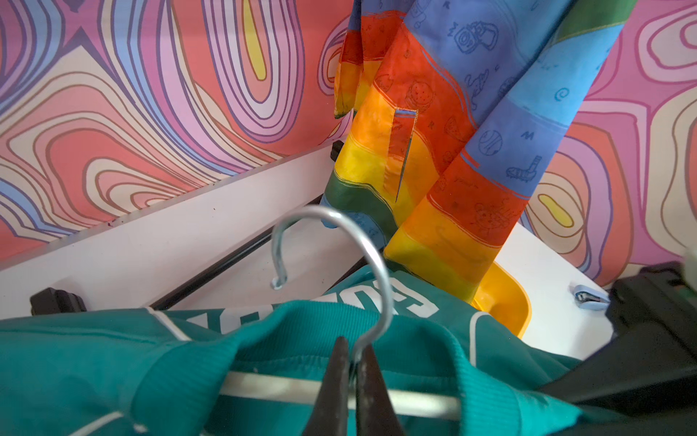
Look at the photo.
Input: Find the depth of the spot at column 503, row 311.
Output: 440 mm
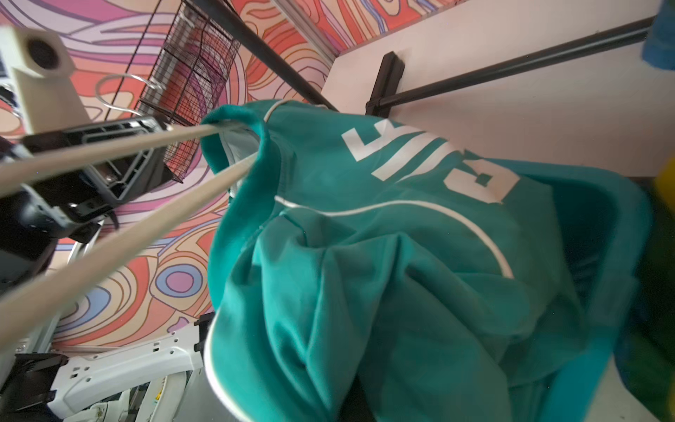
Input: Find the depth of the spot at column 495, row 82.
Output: 347 mm
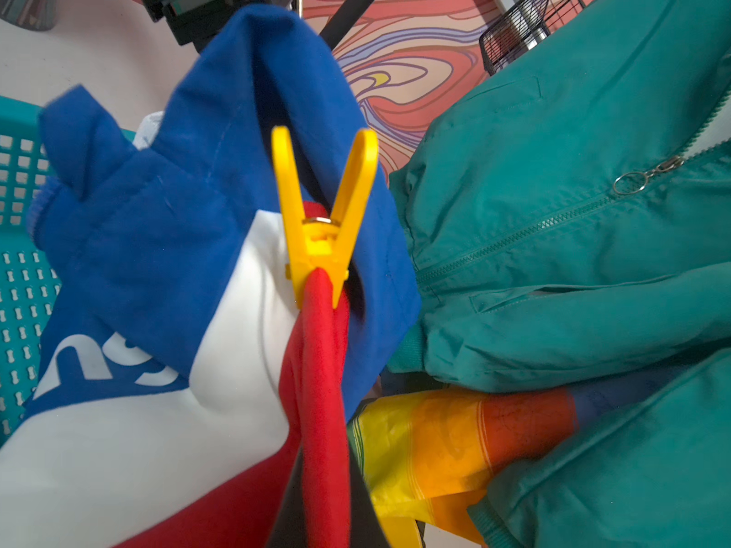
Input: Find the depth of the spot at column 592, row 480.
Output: 174 mm
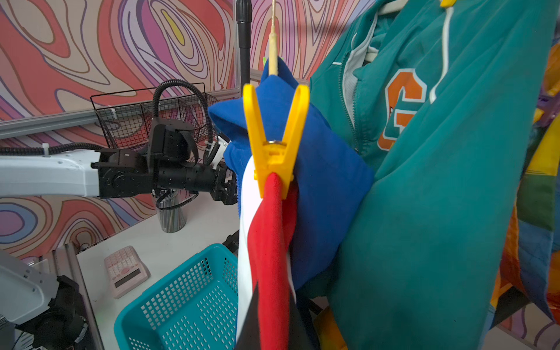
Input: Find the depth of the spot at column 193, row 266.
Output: 509 mm
